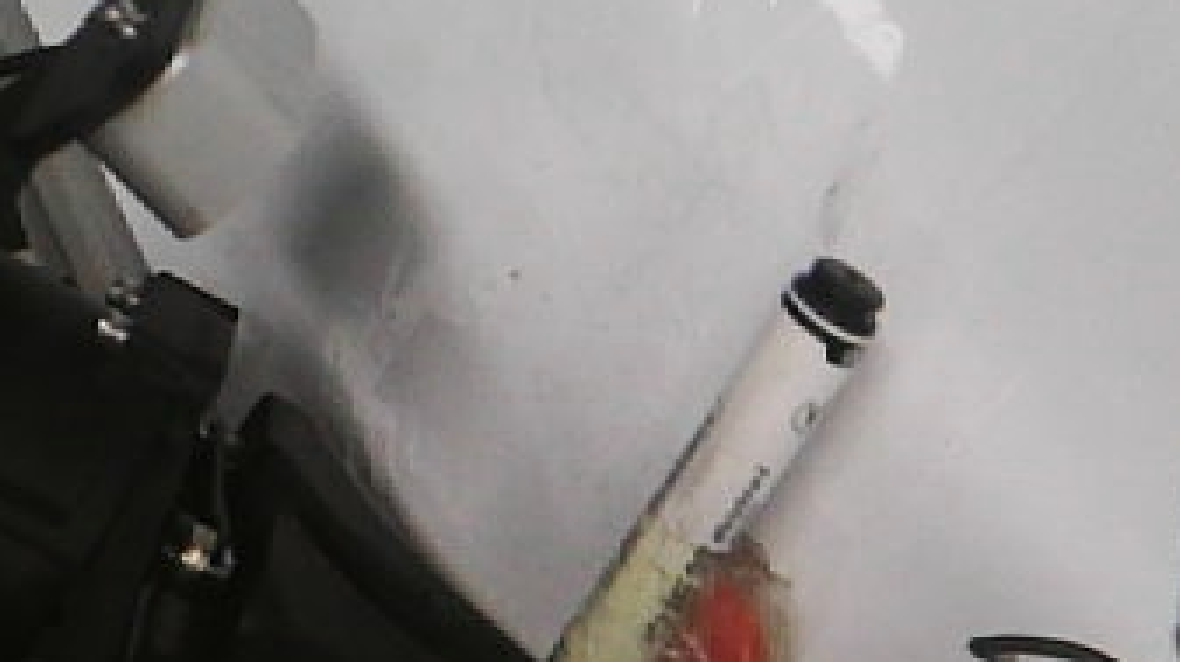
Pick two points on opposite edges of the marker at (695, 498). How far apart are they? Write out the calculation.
Actual size: about 1.5 cm
Opposite edges: (666, 480), (742, 529)
Apparent size = sqrt((742 - 666)^2 + (529 - 480)^2) = 90 px
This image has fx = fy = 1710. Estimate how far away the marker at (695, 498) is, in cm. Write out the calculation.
Distance from the camera = focal length * actual size / apparent size = 1710 * 1.5 / 90 = 28.5 cm
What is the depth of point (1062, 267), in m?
0.280
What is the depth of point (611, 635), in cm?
28.7
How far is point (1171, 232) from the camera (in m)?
0.270
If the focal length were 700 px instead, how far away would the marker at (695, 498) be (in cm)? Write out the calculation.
Distance from the camera = focal length * actual size / apparent size = 700 * 1.5 / 90 = 11.7 cm
